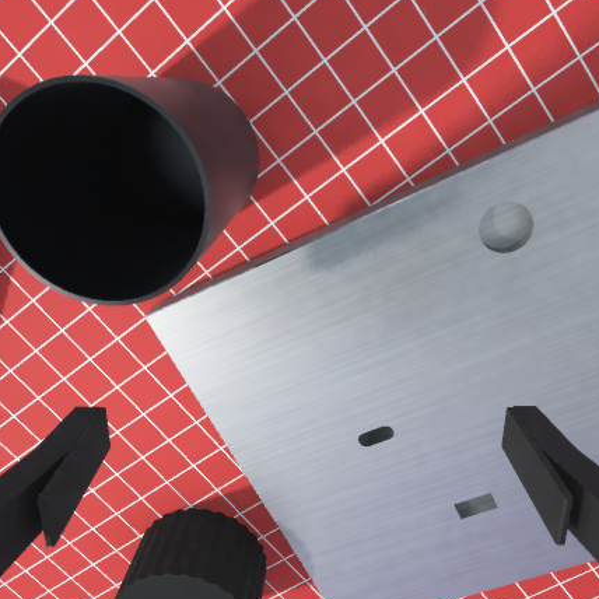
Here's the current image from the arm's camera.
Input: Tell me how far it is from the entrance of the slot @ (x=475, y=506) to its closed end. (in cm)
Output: 0.4
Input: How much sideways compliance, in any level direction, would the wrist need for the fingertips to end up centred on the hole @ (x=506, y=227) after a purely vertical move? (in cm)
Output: 7.1
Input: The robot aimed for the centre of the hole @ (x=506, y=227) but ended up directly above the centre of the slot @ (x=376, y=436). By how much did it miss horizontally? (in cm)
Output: 8.8
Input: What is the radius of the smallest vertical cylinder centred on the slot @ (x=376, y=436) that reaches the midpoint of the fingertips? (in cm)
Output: 4.4
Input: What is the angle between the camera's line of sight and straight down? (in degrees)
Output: 23
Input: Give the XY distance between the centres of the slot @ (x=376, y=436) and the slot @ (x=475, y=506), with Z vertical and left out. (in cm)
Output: 4.9
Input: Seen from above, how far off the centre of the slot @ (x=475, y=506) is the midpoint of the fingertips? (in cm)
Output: 9.2
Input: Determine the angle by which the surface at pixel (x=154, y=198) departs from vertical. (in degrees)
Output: 90
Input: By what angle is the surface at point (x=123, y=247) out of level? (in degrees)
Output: 90
